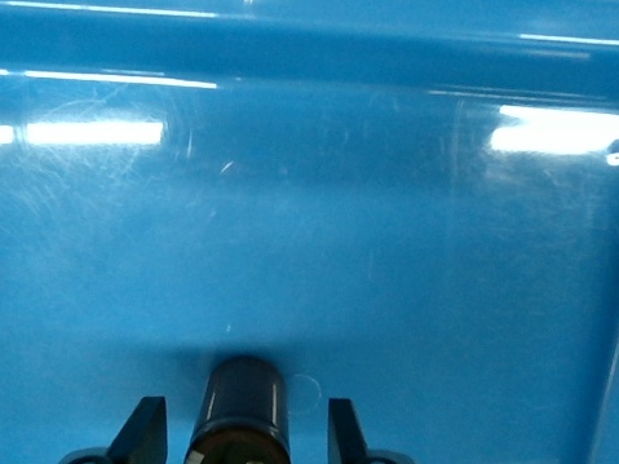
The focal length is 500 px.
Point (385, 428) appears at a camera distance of 19 centimeters.
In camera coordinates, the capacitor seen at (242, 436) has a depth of 13 centimeters.
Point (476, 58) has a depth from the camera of 14 centimeters.
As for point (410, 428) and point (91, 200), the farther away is point (410, 428).
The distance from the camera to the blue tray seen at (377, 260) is 17 centimeters.
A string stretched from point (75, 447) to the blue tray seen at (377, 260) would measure 13 centimeters.
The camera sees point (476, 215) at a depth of 17 centimeters.
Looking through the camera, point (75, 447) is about 18 centimeters away.
